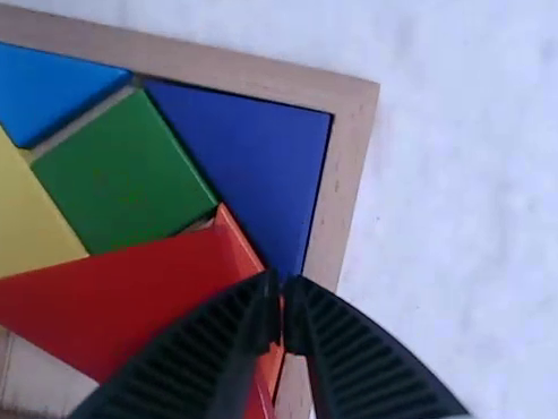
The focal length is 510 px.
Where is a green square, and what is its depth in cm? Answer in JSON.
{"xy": [121, 171], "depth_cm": 12.8}
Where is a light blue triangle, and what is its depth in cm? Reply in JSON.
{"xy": [31, 79], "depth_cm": 12.7}
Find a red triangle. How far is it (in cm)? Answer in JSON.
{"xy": [110, 301], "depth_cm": 12.4}
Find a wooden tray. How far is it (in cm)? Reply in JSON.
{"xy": [349, 177], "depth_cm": 12.9}
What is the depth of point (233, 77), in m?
0.13
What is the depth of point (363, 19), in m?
0.14
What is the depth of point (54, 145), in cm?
13.3
